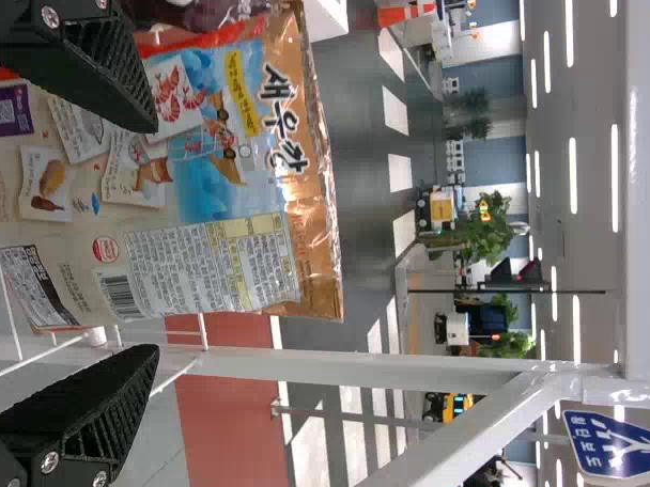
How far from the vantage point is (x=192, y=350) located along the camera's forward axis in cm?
28.8

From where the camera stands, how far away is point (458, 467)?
0.16m

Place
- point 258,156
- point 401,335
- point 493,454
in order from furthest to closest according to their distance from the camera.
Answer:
point 401,335
point 258,156
point 493,454

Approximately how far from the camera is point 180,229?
0.22 metres

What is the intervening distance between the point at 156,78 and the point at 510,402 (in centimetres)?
23.1

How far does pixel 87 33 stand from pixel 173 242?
12.7cm

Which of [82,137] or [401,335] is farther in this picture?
[401,335]

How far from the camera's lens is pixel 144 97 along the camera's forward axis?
140 mm

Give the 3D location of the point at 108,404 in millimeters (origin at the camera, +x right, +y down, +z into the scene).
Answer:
(-63, 47, 122)

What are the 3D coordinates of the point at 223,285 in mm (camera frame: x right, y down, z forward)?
(-55, 23, 232)

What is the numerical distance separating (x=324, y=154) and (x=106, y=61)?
125 mm

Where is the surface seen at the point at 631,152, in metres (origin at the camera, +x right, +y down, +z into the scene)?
(0.136, -0.041, 0.184)

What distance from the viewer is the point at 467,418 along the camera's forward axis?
178 millimetres

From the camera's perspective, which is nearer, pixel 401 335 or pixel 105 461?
pixel 105 461

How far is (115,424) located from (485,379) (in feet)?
0.59

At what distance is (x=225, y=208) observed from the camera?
219 mm

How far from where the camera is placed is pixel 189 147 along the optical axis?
0.21 meters

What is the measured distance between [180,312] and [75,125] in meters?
0.11

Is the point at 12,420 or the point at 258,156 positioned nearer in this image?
the point at 12,420

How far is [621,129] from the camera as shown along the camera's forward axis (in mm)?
186

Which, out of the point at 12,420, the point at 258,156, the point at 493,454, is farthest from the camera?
the point at 258,156

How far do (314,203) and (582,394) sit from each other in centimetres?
16.6

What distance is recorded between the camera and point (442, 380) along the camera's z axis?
23.3 cm
